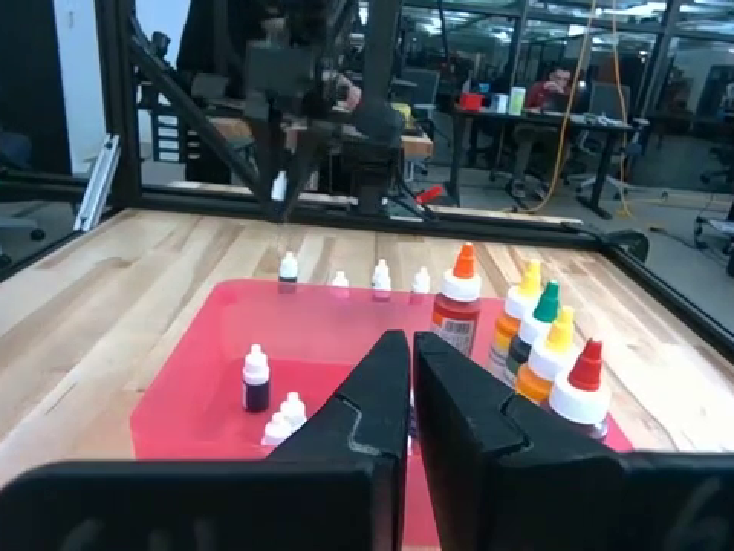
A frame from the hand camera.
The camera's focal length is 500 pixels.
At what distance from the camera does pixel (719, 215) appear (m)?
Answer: 3.88 meters
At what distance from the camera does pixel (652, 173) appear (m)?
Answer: 4.01 meters
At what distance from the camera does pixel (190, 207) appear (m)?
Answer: 0.77 meters
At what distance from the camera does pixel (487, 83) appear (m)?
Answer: 3.63 meters
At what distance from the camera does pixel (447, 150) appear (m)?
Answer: 3.67 meters
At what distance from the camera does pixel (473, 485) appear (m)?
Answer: 0.07 meters
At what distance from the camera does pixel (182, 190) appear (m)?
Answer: 0.79 meters
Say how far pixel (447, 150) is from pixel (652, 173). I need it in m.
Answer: 1.76 meters
